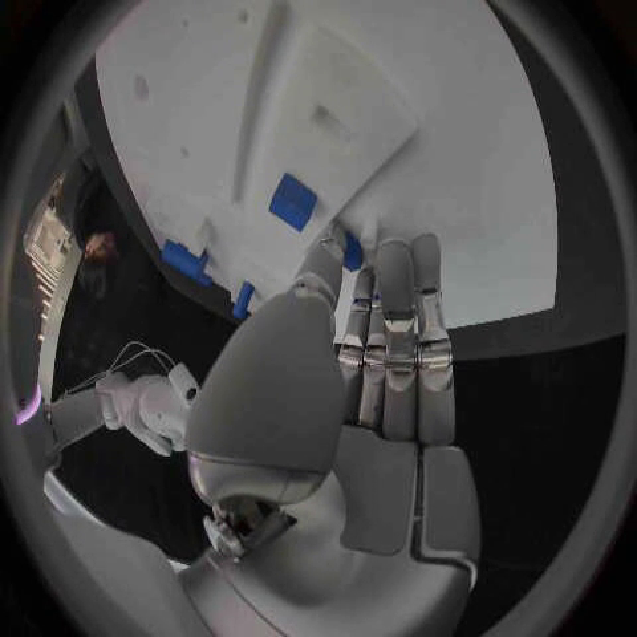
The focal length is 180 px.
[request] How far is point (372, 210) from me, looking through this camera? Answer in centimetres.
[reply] I'd say 9.7 cm.
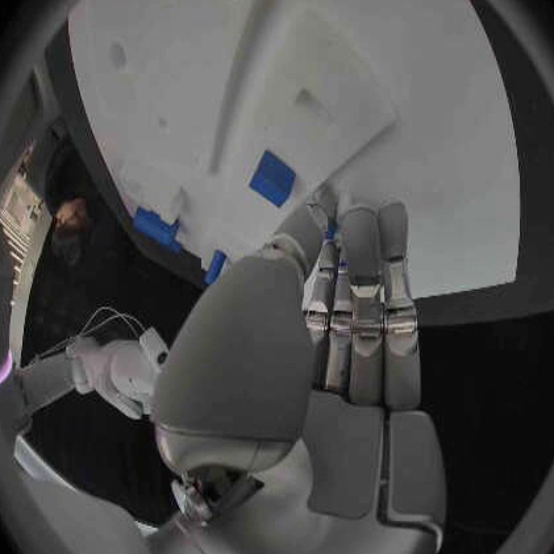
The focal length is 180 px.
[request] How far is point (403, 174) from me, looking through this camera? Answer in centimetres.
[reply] I'd say 7.6 cm.
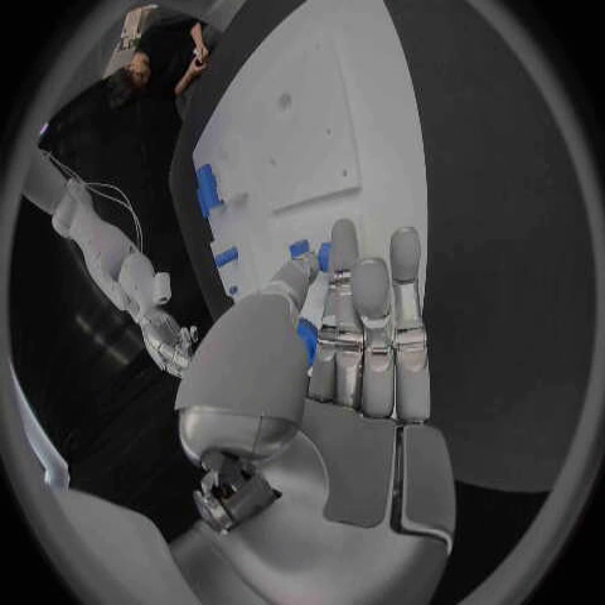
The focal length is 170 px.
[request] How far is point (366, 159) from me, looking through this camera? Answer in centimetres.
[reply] I'd say 10.7 cm.
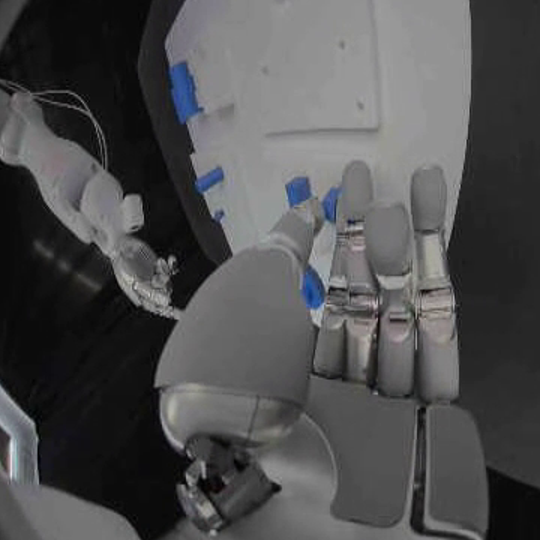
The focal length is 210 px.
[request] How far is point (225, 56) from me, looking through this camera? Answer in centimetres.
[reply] I'd say 15.5 cm.
